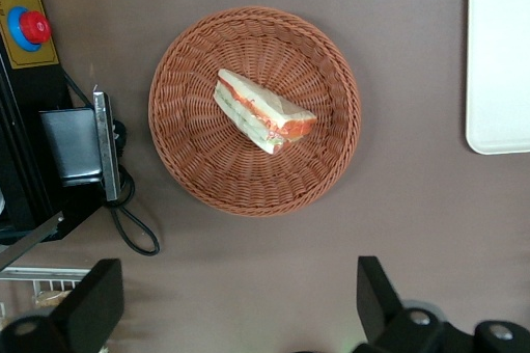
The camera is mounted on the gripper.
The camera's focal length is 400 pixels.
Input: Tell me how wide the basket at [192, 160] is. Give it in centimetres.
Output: 29.0 cm
